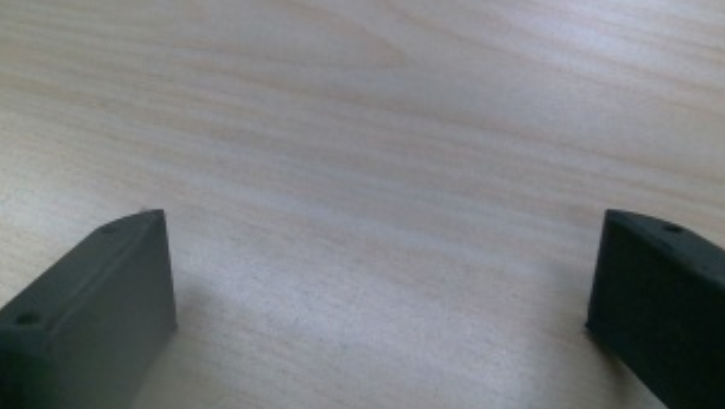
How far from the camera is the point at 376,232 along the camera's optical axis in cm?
12.1

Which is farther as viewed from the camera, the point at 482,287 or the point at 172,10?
the point at 172,10

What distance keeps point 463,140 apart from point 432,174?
0.012 meters

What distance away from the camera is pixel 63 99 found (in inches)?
5.07

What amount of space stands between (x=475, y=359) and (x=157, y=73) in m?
0.105

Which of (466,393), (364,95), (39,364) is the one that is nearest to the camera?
(39,364)

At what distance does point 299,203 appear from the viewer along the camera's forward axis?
12.3 cm

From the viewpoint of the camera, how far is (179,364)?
0.105 meters

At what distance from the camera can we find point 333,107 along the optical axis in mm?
133

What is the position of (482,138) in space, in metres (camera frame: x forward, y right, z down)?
(0.135, 0.030, -0.017)

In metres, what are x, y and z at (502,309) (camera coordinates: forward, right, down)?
(0.115, 0.030, 0.023)

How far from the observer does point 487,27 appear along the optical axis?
6.07 inches

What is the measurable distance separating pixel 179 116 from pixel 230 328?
0.180ft

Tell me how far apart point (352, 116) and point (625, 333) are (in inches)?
3.03

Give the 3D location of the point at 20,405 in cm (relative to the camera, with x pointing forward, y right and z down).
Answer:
(6.0, -4.1, 2.4)

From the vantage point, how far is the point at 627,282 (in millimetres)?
86

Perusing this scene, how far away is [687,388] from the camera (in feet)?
0.249

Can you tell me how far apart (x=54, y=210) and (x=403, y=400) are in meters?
0.087

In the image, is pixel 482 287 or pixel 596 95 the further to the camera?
pixel 596 95

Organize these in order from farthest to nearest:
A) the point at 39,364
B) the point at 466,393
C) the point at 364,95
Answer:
the point at 364,95 > the point at 466,393 > the point at 39,364

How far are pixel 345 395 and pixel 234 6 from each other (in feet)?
0.360

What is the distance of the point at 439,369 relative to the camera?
0.354 feet

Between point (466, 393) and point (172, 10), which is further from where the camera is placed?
point (172, 10)
